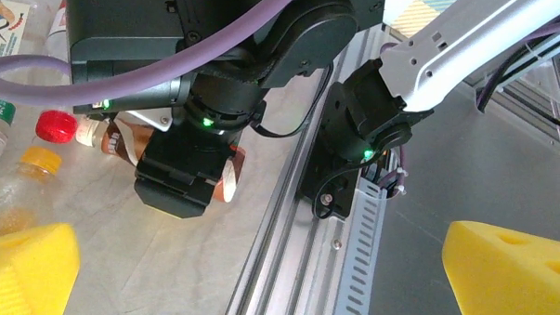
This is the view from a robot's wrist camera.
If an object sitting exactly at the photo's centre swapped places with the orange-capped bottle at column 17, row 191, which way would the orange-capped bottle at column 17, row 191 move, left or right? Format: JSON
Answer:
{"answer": "right"}
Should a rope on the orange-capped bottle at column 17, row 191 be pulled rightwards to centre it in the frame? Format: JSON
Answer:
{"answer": "yes"}
